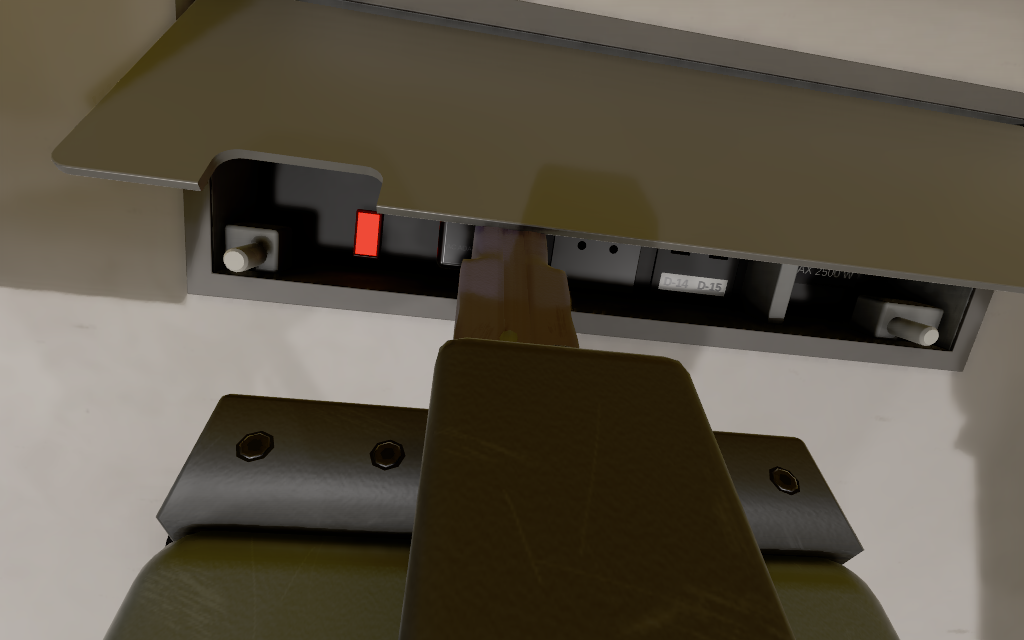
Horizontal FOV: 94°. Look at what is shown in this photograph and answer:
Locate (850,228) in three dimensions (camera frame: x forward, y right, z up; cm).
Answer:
(15.9, 11.3, 3.0)

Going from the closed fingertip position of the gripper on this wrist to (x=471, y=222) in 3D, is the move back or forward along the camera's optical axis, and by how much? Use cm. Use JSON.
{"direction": "back", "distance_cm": 2.1}

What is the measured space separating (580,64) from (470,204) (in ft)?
0.333

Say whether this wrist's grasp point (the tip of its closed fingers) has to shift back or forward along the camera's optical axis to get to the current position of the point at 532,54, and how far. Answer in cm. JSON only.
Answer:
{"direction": "forward", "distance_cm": 3.8}

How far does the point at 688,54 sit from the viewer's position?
0.208 meters

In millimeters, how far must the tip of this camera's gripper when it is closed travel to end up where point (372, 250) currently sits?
127

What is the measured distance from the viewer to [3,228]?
203 millimetres

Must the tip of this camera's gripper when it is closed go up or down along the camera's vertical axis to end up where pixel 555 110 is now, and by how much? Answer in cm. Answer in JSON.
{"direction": "up", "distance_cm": 5.2}

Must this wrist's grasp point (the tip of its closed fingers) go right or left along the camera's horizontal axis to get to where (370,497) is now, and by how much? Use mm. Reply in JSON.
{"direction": "left", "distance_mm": 16}

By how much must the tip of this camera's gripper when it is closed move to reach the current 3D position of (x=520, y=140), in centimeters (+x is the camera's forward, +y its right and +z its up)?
(0.2, 0.5, 3.6)

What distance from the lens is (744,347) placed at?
0.247 metres

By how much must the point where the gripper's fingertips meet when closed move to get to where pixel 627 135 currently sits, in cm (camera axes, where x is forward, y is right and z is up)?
(1.4, 4.3, 4.2)

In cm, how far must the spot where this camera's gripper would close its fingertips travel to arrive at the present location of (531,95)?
6.3

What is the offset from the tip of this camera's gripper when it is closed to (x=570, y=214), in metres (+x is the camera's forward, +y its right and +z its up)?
(-0.015, 0.019, 0.007)

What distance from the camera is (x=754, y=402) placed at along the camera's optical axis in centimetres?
25.8

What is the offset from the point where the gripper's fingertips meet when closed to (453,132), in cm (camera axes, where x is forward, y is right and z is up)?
(-0.1, -1.7, 3.7)

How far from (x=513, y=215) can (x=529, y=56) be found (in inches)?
3.76

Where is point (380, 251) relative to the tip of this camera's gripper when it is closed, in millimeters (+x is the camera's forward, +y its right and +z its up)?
(108, -70, 14)

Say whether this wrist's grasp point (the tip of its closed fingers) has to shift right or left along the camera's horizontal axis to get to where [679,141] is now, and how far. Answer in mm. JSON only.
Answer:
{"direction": "right", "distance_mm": 63}

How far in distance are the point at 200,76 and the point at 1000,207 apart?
289 mm
